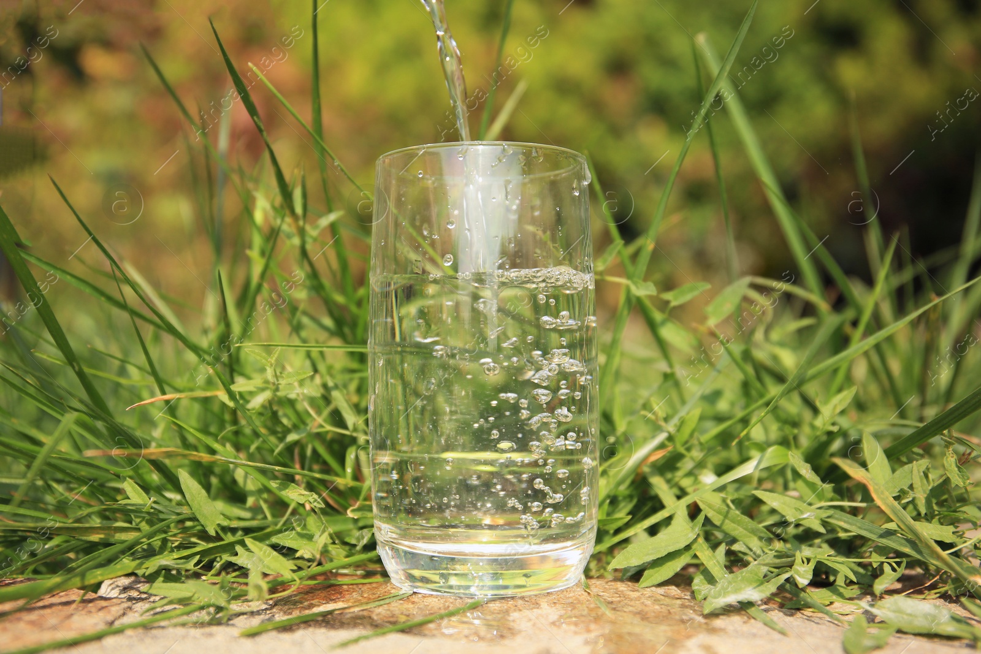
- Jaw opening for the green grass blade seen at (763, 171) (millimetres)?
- The green grass blade seen at (763, 171): about 6 millimetres.
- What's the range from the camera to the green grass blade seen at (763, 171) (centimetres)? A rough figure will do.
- 37 centimetres.
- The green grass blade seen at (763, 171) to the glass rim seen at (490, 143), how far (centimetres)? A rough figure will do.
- The distance is about 15 centimetres.
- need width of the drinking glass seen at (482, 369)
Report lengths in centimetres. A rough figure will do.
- About 7 centimetres, judging by the image.
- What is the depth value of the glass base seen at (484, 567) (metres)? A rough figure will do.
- It's 0.27 metres away.
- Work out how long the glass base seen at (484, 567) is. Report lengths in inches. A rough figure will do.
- About 2 inches.
